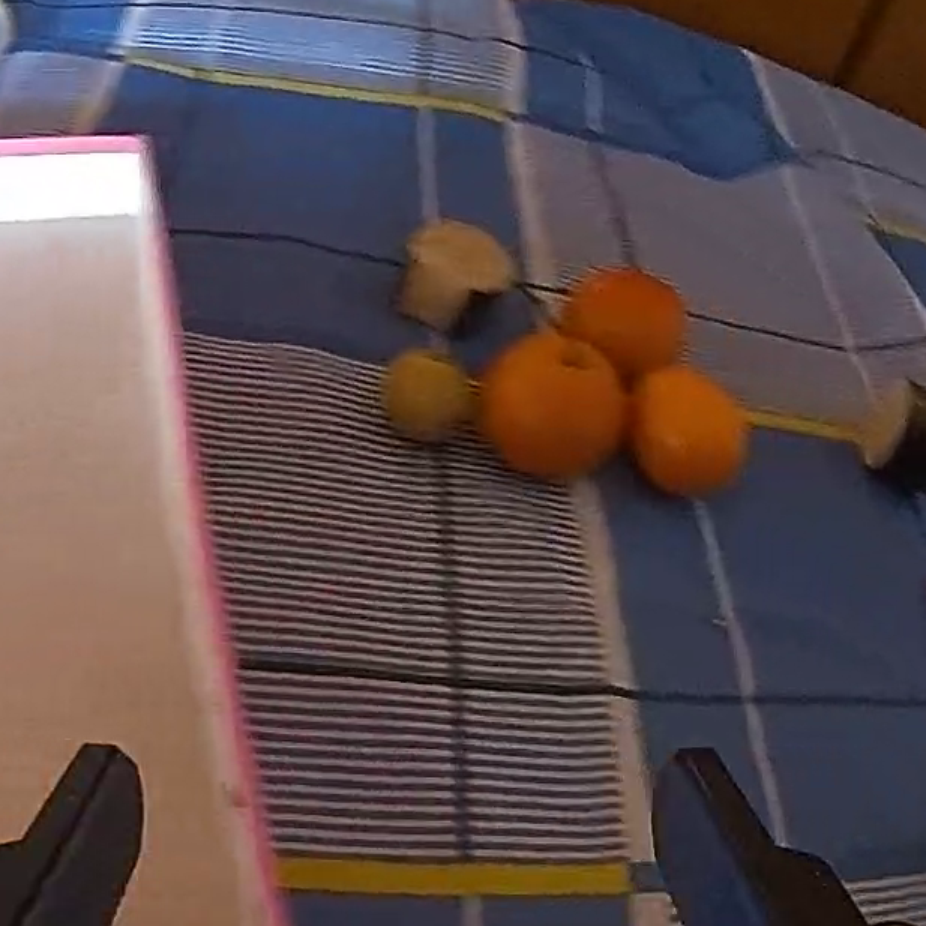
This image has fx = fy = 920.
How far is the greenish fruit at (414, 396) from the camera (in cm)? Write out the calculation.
Physical size ≈ 2.5 cm
Edge pixels: (381, 396), (476, 396)
Size in pixels = 476 - 381 = 95 px
Distance from the camera = focal length × physical size / size in pixels = 920 × 2.5 / 95 = 24.2 cm
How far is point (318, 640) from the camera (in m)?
0.210
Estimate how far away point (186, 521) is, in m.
0.189
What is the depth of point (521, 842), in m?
0.189
